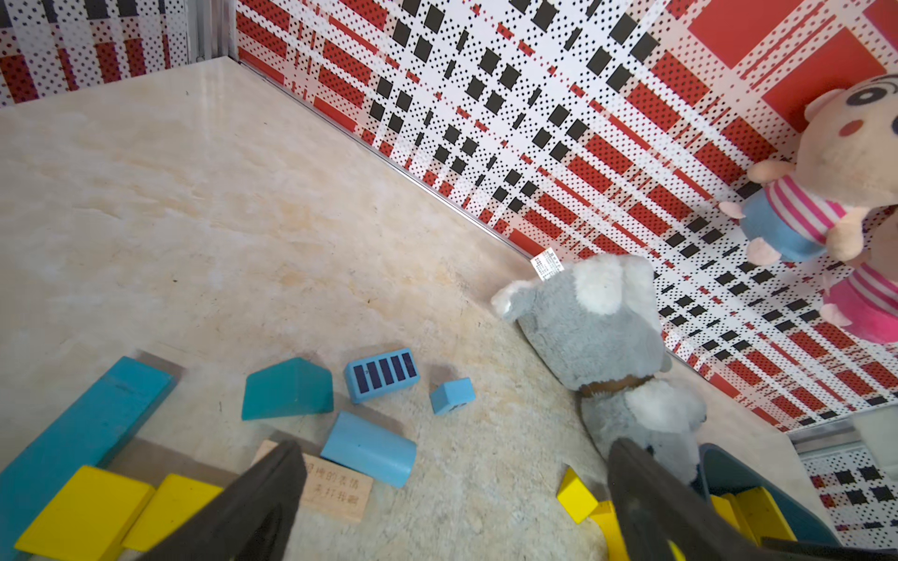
Would a block dropped immediately to the image-right of the yellow brick @ [578, 501] crowd the space between the yellow brick @ [578, 501] and the yellow block @ [79, 528]? Format: JSON
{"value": "no"}
If a vertical crop line were drawn between the teal block @ [291, 388] and the yellow block @ [79, 528], which side, right or left, should you keep to retain the yellow block @ [79, 528]? Format: JSON
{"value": "left"}
Moving straight at a fixed speed, which of the teal block @ [291, 388] or the yellow block @ [79, 528] would take the camera fewer seconds to touch? Format: JSON
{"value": "the yellow block"}
Suppose the teal block @ [291, 388] gets nudged to the right in the picture; would it end up more centred? Format: JSON
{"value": "yes"}
